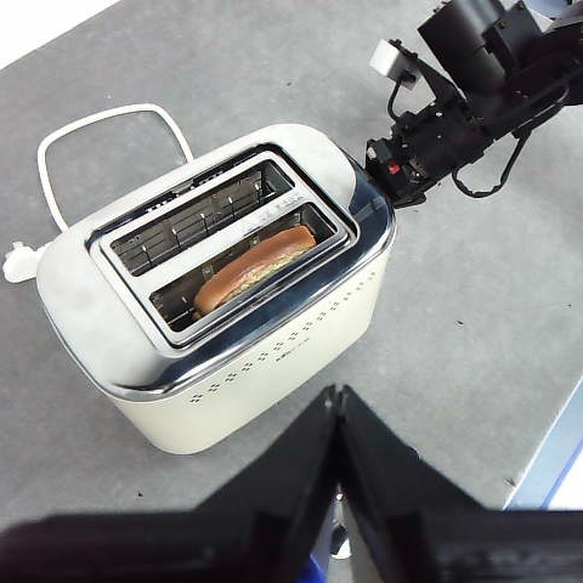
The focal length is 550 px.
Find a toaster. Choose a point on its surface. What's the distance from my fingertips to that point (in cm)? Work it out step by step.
Where the fingertips would meet: pixel (336, 403), depth ≈ 13.3 cm
Toaster: pixel (267, 334), depth ≈ 37.1 cm
Ahead = object depth - fingertip depth = 37.1 - 13.3 = 23.8 cm
Right of the fingertips ≈ -4.7 cm
Down from the fingertips ≈ 0.2 cm
Straight-line distance = sqrt(ahead^2 + right^2 + down^2) = sqrt(23.8^2 + (-4.7)^2 + 0.2^2) = 24.3 cm
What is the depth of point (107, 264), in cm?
38.2
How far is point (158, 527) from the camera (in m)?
0.055
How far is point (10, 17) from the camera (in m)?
0.675
